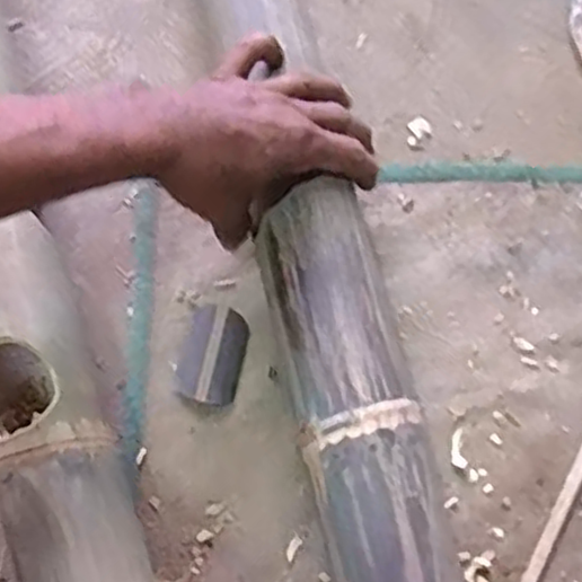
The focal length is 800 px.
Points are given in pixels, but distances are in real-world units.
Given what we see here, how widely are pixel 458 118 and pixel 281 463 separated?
0.976 ft

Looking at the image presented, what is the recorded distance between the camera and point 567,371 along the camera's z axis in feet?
1.857

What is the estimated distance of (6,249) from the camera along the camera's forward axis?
47.5 centimetres

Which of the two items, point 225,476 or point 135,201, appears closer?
point 225,476

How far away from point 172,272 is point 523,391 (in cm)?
25.5

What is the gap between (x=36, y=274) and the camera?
474mm

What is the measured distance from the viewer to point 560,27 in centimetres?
67.1

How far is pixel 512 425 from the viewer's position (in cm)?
54.7

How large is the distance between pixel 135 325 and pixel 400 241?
0.199 m

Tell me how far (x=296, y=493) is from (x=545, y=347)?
201 mm

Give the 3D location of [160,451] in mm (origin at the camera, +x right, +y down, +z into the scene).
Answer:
(-86, 106, 516)

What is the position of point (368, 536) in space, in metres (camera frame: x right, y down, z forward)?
(0.042, 0.136, 0.443)

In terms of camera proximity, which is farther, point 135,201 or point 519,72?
point 519,72

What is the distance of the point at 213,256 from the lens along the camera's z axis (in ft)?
1.866

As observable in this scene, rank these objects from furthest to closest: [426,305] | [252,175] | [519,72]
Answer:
[519,72]
[426,305]
[252,175]

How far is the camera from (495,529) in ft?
1.705

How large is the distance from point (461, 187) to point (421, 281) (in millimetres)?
83

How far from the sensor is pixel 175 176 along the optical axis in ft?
1.442

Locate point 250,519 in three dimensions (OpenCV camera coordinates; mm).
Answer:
(-26, 147, 506)

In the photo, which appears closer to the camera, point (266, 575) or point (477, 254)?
point (266, 575)

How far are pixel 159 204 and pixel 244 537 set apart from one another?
0.242 m

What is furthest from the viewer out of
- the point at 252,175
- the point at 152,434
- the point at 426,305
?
the point at 426,305

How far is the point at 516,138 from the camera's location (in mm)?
632
